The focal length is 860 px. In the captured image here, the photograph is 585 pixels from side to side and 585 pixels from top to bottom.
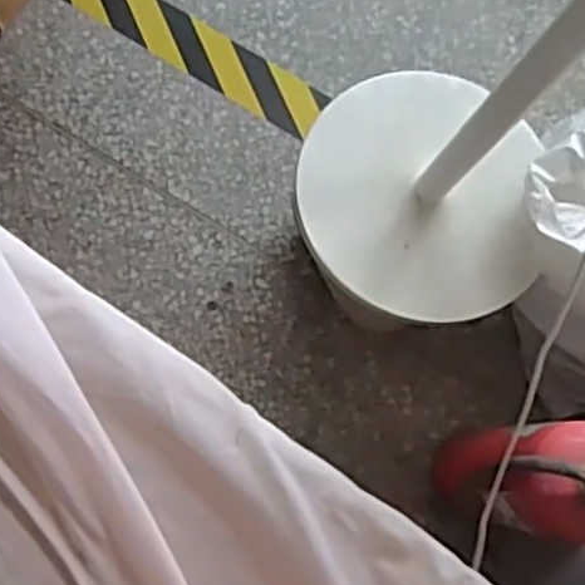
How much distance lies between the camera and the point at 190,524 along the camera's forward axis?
1.528 ft

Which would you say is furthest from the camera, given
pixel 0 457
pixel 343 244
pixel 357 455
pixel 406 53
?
pixel 406 53

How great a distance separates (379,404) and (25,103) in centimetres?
77.6

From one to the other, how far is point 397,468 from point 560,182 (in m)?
0.510

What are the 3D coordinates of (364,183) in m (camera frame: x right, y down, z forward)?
(0.093, -0.142, 1.117)

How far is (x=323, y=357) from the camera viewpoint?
4.580 feet

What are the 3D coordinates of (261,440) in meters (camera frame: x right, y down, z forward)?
(-0.017, 0.079, 0.477)

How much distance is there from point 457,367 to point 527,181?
0.437 meters

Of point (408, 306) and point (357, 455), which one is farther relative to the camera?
point (357, 455)

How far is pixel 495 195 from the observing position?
3.819 feet

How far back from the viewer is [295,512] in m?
0.467

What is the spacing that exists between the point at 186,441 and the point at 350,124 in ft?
2.507

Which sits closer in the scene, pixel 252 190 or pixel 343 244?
pixel 343 244

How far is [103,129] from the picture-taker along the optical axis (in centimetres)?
142.8

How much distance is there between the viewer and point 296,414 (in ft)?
4.476

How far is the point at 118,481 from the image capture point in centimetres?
45.3

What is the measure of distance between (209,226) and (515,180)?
1.663 ft

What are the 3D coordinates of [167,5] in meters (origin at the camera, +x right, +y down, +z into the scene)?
(-0.224, -0.517, 1.492)

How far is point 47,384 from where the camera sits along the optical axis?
451 mm

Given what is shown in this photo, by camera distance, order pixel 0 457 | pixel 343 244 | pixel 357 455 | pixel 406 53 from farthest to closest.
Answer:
1. pixel 406 53
2. pixel 357 455
3. pixel 343 244
4. pixel 0 457

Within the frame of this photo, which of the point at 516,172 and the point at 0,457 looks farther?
the point at 516,172

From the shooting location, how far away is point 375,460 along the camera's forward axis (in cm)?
136.6

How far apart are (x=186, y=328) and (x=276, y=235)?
21.5 centimetres
